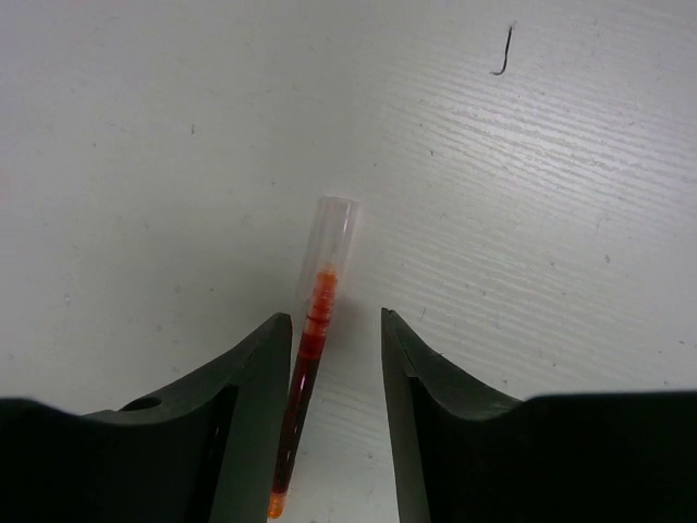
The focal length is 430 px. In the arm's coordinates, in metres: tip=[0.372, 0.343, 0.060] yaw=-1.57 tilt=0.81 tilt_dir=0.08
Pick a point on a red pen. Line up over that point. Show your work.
Red pen: at (328, 247)
Spot straight below the gripper: (344, 306)
Offset right in the image ≈ -0.006 m
Offset up in the image ≈ 0.024 m
Image right, in the arm's axes = (cos(yaw), sin(yaw)) = (cos(-1.57), sin(-1.57)) = (0.001, -1.000)
Image up, in the arm's axes = (-sin(yaw), cos(yaw)) = (1.000, 0.001)
Move = offset right × image right + offset up × image up = -0.006 × (0.001, -1.000) + 0.024 × (1.000, 0.001) = (0.024, 0.006) m
New position = tip + move = (0.372, 0.343) + (0.024, 0.006) = (0.396, 0.349) m
Distance to move = √(0.024² + 0.006²) = 0.025 m
Lined up before moving (within 0.02 m)? 0.025 ≥ 0.02, so no
